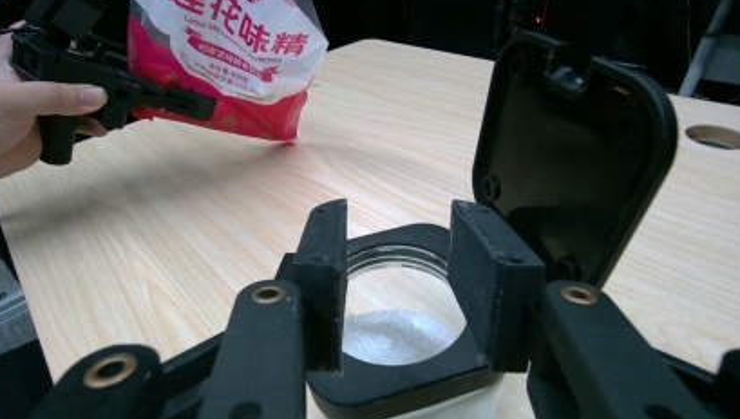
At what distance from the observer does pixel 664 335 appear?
0.215 m

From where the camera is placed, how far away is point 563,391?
0.223 ft

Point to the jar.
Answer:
[402,338]

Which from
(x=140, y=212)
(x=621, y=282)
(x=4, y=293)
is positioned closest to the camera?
(x=621, y=282)

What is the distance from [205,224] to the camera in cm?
32.3

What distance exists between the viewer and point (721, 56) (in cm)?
126.6

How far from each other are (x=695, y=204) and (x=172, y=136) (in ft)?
1.685

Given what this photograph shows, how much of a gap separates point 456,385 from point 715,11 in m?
1.672

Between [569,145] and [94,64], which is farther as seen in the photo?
[94,64]

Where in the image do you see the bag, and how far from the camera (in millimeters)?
[227, 53], 302 millimeters

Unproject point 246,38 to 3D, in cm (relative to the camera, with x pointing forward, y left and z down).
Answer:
(29.7, 9.4, -13.1)

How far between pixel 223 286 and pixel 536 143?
22.1cm

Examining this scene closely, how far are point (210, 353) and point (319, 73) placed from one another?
0.577m

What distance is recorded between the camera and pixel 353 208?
0.325 metres

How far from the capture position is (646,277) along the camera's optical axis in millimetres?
247

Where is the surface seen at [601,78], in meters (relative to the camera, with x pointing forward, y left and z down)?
(0.100, -0.059, -0.033)

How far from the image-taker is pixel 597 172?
0.347ft

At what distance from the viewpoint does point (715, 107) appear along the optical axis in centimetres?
41.8

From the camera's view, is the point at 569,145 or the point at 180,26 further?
the point at 180,26
